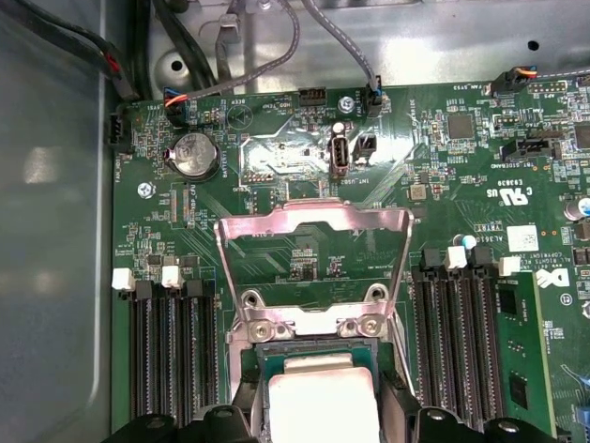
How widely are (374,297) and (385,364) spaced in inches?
1.12

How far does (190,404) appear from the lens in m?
0.157

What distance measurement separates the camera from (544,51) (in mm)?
190

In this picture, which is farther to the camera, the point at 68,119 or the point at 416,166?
the point at 416,166

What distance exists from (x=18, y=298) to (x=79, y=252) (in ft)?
0.115

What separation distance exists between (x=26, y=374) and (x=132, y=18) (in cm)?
17.9

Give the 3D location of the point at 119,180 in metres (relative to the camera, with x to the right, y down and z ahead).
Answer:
(-0.082, -0.019, 0.172)

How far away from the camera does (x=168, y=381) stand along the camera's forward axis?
15.8 cm

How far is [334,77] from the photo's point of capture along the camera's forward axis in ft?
0.624

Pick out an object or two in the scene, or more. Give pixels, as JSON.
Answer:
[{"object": "cpu cover", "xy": [314, 218]}]

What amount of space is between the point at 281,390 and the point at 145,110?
0.459ft

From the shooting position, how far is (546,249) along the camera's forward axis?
6.43 inches

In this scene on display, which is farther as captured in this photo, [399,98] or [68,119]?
[399,98]

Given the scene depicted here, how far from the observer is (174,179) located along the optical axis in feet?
0.563

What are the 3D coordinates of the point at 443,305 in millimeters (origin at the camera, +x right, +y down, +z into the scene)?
(63, 36, 157)

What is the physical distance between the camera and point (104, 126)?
17.0 centimetres

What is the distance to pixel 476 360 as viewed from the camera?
0.154 m
